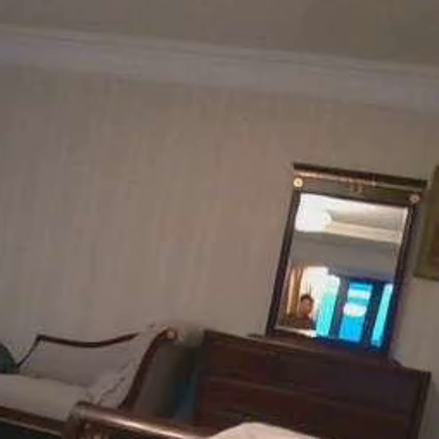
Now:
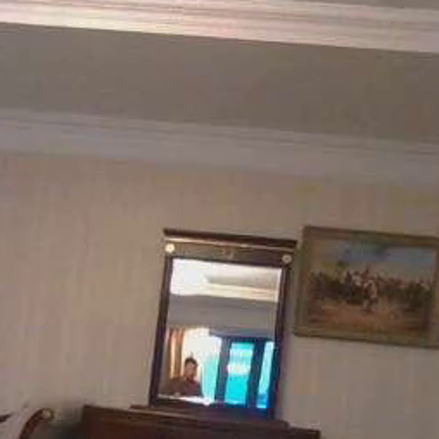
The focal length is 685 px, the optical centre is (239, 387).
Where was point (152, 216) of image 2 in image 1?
[283, 150]
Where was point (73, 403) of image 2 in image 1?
[195, 327]
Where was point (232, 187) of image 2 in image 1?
[365, 123]
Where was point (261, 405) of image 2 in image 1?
[375, 343]
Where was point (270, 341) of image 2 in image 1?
[389, 282]
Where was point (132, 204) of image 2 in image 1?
[264, 137]
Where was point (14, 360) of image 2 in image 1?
[143, 283]
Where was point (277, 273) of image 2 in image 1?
[403, 214]
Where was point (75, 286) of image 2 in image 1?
[203, 215]
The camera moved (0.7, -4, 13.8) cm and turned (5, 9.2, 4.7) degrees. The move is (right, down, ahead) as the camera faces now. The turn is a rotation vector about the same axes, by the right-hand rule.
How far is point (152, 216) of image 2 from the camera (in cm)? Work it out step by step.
In image 1: (283, 150)
Lens distortion: small
With the camera's turn undone = (283, 150) rotated by (-5, -9.2, -4.7) degrees = (156, 216)
Disparity in x = 156 - 152 = 4 px, too small to triangulate
Depth ≈ 380.8 cm
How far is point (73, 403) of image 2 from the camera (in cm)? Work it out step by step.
In image 1: (195, 327)
Lens distortion: small
With the camera's turn undone = (195, 327) rotated by (-5, -9.2, -4.7) degrees = (80, 395)
Disparity in y = 395 - 403 = -8 px, too small to triangulate
Depth ≈ 326.7 cm
